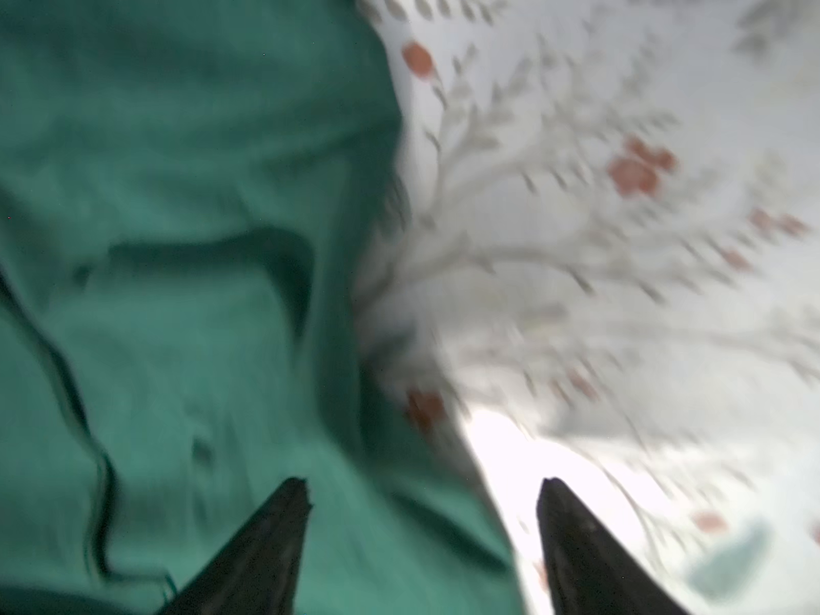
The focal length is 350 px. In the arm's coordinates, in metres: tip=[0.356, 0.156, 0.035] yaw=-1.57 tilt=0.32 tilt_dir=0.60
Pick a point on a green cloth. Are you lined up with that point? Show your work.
Green cloth: at (173, 137)
Spot straight below the gripper: (434, 445)
Gap right in the picture ≈ -0.071 m
Gap up in the picture ≈ 0.090 m
Picture right, in the arm's axes = (cos(yaw), sin(yaw)) = (cos(-1.57), sin(-1.57)) = (0.001, -1.000)
Picture up, in the arm's axes = (-sin(yaw), cos(yaw)) = (1.000, 0.001)
Move = gap right * picture right + gap up * picture up = -0.071 * (0.001, -1.000) + 0.090 * (1.000, 0.001) = (0.090, 0.071) m
New position = tip + move = (0.356, 0.156) + (0.090, 0.071) = (0.446, 0.227) m
Length of the move = sqrt(0.090^2 + 0.071^2) = 0.115 m
Lined up (within 0.02 m)? 0.115 >= 0.02, so no
